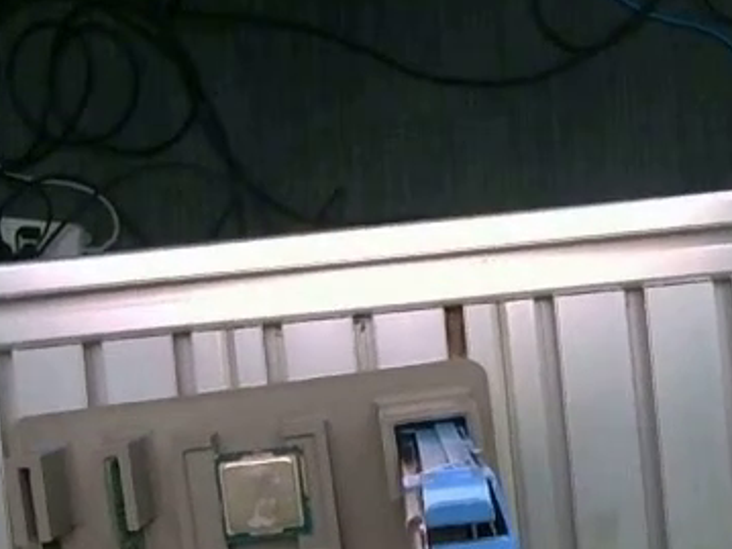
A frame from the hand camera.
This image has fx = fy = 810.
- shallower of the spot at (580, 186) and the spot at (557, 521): The spot at (557, 521).
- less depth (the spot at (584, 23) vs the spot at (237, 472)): The spot at (237, 472).
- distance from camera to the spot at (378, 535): 338 millimeters.
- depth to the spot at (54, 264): 358 millimeters.
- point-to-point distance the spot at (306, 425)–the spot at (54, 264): 133 millimeters.
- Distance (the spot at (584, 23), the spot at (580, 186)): 240 millimeters.
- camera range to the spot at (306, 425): 333 millimeters.
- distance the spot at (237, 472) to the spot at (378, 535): 66 millimeters.
